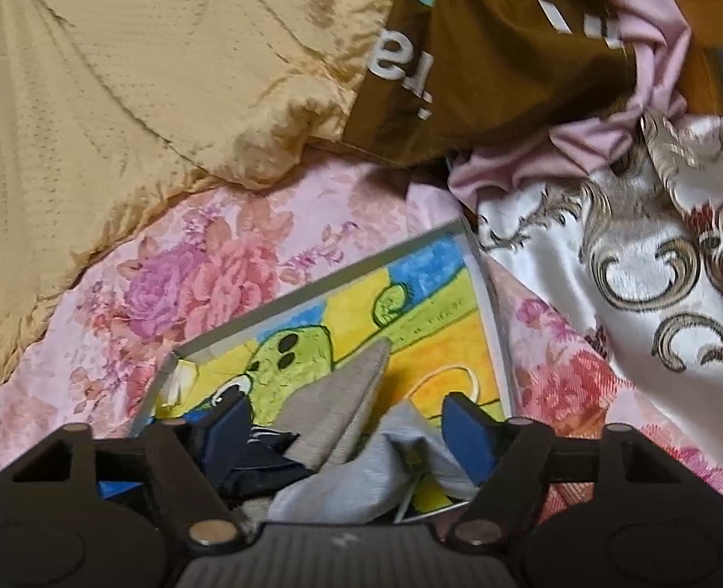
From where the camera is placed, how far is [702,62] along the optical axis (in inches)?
9.24

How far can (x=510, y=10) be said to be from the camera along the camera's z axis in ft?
0.89

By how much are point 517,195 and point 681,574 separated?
0.36 meters

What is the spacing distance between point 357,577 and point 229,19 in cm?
86.1

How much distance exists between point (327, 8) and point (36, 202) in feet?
1.97

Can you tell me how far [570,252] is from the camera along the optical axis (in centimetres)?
29.8

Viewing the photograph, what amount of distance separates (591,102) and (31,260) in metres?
0.88

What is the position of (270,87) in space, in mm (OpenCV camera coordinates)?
(-121, -280, 562)

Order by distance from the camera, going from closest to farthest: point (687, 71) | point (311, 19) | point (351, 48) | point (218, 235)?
1. point (687, 71)
2. point (351, 48)
3. point (218, 235)
4. point (311, 19)

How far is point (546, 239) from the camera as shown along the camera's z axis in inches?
12.67

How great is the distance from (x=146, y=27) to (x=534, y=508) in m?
0.93

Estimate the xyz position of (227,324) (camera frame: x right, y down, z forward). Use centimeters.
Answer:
(-14.0, 3.2, 46.2)

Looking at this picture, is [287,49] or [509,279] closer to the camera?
[509,279]

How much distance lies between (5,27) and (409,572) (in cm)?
119.4

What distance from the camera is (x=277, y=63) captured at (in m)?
0.65

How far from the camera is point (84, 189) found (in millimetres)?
650

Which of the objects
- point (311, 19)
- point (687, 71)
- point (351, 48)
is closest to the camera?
point (687, 71)

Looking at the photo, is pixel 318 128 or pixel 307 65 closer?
pixel 318 128

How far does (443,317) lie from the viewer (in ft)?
1.10

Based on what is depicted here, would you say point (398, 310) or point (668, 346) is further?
point (398, 310)

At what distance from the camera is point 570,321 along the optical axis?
26.6cm

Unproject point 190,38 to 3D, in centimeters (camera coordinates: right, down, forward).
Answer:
(-30.9, -46.7, 69.0)

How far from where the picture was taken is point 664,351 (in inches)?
7.11
